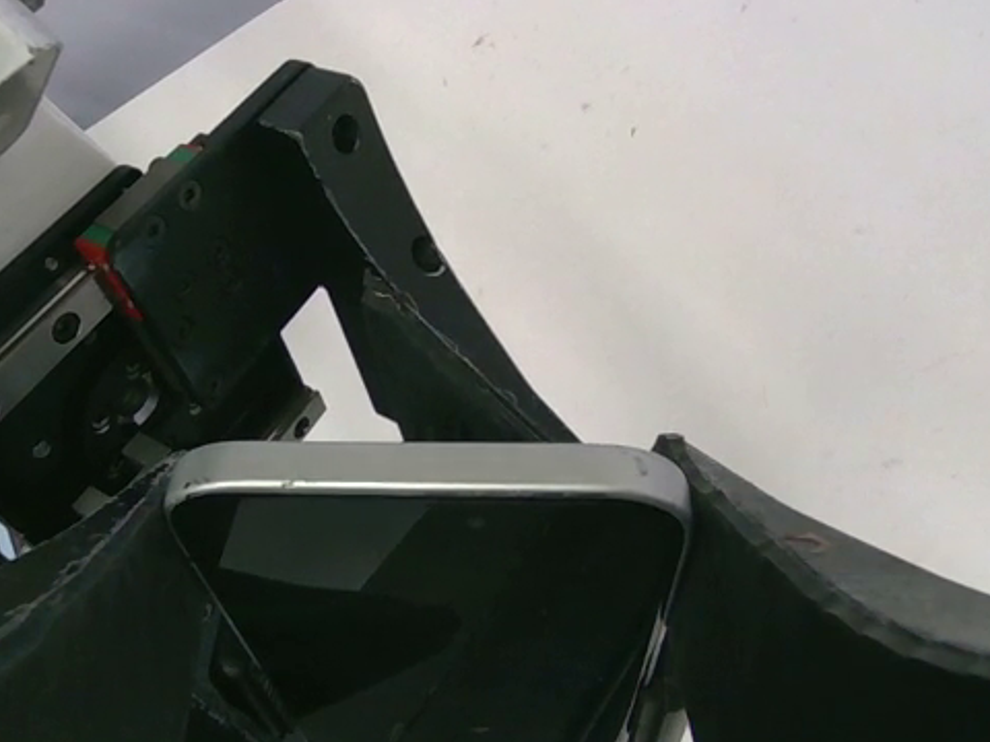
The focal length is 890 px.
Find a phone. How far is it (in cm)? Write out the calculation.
Position in the image: (442, 578)
Endpoints: (226, 612), (665, 625)
Span in the image = sqrt((665 - 226)**2 + (625 - 612)**2) = 439 px
Physical span ~ 6.2 cm
Depth = focal length * physical span / span in the image = 890 * 6.2 / 439 = 12.6 cm
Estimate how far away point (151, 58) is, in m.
0.73
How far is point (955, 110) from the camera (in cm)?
44.9
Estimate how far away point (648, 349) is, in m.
0.43
